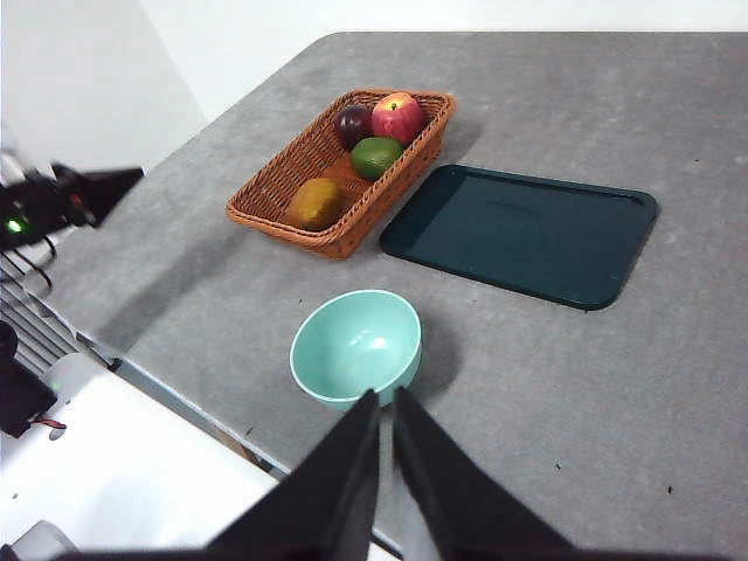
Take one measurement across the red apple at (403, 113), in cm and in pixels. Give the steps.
True span ~ 6.4 cm
Opposite edges: (380, 136), (416, 101)
Span in the image = sqrt((416 - 380)**2 + (136 - 101)**2) = 50 px
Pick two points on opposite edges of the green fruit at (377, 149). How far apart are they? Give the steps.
True span ~ 6.2 cm
Opposite edges: (356, 172), (390, 137)
Span in the image = sqrt((390 - 356)**2 + (172 - 137)**2) = 49 px
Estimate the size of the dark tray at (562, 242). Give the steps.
True span ~ 26.5 cm
Opposite edges: (413, 197), (635, 257)
Span in the image = sqrt((635 - 413)**2 + (257 - 197)**2) = 230 px
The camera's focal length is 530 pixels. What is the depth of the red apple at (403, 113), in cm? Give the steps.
Distance from the camera = focal length * true span / span in the image = 530 * 6.4 / 50 = 67.8 cm
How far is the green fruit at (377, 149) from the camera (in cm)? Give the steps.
Distance from the camera = focal length * true span / span in the image = 530 * 6.2 / 49 = 67.1 cm
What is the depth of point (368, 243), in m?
0.63
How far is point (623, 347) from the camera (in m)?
0.45
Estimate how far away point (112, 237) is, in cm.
80.0
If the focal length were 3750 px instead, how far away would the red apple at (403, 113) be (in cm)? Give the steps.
Distance from the camera = focal length * true span / span in the image = 3750 * 6.4 / 50 = 480.0 cm
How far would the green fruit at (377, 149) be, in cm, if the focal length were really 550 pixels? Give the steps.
Distance from the camera = focal length * true span / span in the image = 550 * 6.2 / 49 = 69.6 cm
